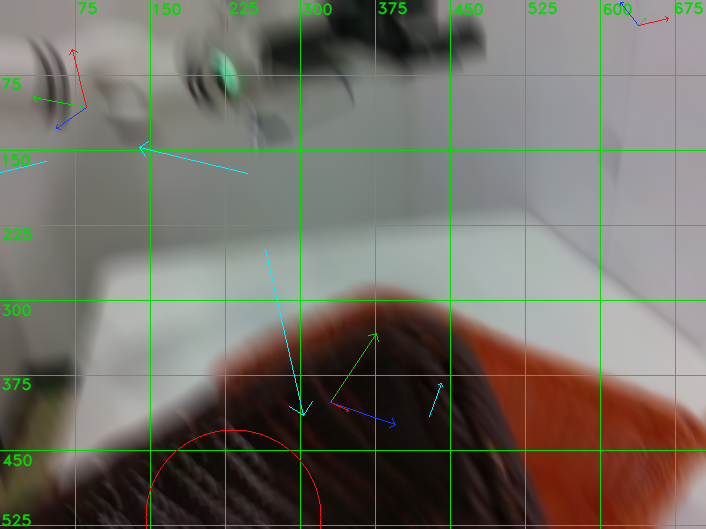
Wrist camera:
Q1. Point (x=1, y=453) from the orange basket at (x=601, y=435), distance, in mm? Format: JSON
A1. {"value_mm": 1271}

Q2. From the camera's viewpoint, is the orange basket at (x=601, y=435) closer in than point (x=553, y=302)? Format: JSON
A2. {"value": true}

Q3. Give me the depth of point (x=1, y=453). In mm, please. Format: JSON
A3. {"value_mm": 1348}

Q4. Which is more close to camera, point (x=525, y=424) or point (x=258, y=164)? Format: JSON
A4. {"value": "point (x=525, y=424)"}

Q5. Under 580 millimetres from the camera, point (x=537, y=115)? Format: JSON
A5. {"value": false}

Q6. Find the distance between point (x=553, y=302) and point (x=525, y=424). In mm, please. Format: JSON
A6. {"value_mm": 250}

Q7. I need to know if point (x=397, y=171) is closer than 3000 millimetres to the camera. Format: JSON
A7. {"value": true}

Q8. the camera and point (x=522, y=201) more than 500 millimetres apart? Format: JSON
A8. {"value": true}

